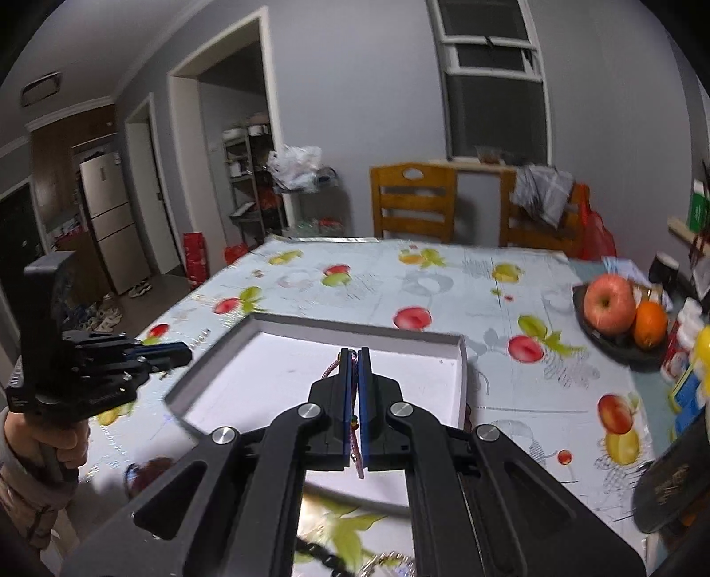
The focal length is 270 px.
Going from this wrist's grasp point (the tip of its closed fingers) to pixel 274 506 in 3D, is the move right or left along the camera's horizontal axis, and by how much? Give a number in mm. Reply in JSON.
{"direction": "left", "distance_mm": 18}

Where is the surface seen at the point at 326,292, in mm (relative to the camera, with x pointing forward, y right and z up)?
(477, -45, -2)

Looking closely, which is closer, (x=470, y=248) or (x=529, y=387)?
(x=529, y=387)

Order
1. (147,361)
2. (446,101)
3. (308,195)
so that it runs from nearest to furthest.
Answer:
1. (147,361)
2. (446,101)
3. (308,195)

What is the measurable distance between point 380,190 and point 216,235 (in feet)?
6.014

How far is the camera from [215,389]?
0.958 ft

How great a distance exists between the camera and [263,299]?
0.480 m

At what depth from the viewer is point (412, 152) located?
1.170 metres

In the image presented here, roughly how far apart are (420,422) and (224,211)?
278.1 centimetres

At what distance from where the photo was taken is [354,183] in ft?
4.472

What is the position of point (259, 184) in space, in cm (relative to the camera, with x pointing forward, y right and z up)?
(238.0, -88.8, 102.6)

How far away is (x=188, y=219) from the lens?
2.093 m

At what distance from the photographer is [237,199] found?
2521 millimetres

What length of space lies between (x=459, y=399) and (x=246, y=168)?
2.659 m

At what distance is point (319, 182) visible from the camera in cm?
122.8

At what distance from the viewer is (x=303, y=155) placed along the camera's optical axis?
1.170 metres

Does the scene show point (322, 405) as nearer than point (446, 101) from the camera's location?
Yes

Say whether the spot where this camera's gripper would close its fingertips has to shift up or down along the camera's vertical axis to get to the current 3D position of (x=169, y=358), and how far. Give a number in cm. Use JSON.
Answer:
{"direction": "down", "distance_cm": 1.9}

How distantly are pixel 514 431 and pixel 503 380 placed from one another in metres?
0.069

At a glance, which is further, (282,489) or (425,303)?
(425,303)

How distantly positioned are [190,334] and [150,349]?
246mm

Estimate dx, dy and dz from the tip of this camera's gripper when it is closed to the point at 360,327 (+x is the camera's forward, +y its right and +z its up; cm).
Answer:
(19.5, 1.0, -0.7)

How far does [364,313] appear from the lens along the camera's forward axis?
410mm

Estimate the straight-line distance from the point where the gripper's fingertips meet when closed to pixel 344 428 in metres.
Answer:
0.051

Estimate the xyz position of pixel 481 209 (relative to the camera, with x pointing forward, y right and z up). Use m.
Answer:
(1.173, 0.624, 0.396)

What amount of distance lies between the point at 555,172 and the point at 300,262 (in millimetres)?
1080

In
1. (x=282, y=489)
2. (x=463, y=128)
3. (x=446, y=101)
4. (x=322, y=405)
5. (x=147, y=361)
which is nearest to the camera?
(x=282, y=489)
